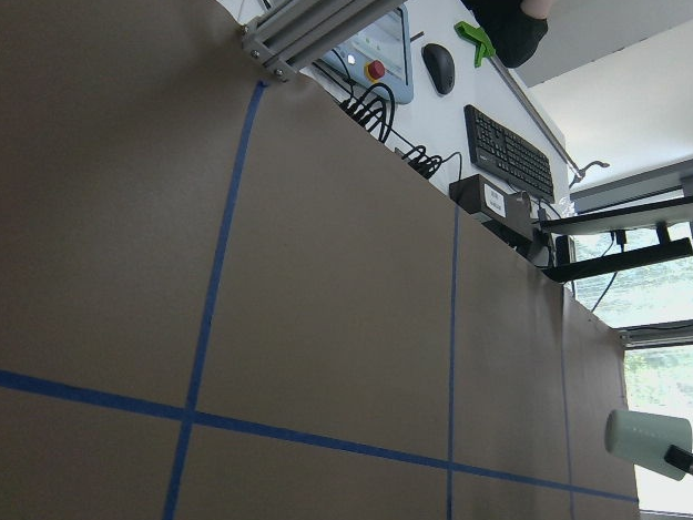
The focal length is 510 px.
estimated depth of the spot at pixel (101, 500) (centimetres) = 37
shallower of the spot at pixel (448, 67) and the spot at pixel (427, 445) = spot at pixel (427, 445)
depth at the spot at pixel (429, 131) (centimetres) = 103
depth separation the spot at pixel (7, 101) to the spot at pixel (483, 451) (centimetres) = 37
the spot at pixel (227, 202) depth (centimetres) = 50
